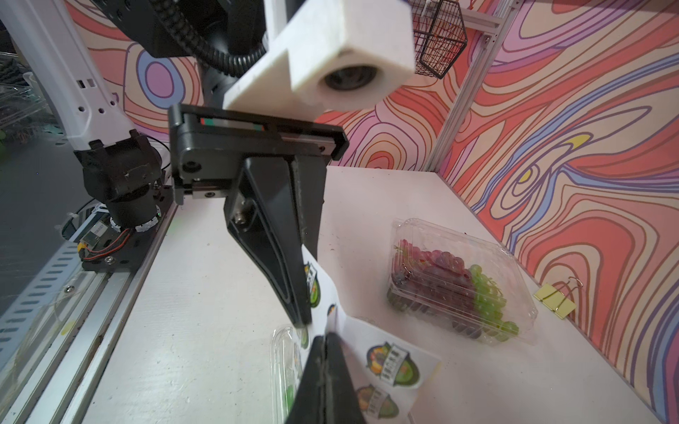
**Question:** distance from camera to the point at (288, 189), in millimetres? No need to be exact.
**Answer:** 125

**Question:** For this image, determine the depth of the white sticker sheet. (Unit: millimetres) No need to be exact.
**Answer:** 92

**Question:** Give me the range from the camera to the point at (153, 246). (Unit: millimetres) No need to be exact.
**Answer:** 388

